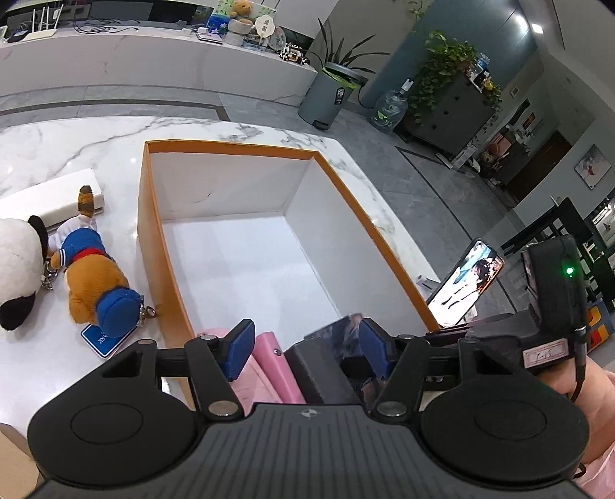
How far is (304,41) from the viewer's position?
1.548 meters

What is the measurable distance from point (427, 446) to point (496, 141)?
468.2 centimetres

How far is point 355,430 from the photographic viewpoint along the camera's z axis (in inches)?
2.06

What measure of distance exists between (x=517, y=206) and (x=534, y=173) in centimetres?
85.5

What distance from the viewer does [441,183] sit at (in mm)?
2345

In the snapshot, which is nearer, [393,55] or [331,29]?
[331,29]

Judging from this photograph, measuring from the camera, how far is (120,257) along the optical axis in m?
0.247

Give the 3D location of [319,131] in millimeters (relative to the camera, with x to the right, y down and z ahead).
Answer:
(66, -790, 1700)

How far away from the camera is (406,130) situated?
2476 mm

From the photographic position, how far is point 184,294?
0.865 ft

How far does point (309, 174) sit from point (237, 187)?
0.089 m

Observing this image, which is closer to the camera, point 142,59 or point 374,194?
point 374,194

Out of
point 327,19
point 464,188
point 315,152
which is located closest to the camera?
point 315,152

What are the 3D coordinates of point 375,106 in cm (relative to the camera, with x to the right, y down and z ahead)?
(59.3, -134.5, 227.7)

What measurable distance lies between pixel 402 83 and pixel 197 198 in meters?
2.550

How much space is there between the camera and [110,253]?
0.244 metres

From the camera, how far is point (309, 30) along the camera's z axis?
58.27 inches

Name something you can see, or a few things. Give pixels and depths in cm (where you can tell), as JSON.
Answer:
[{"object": "lit phone", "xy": [464, 284], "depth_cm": 35.3}, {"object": "marble table", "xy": [97, 135], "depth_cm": 31.8}, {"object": "black-and-white plush", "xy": [19, 261]}]
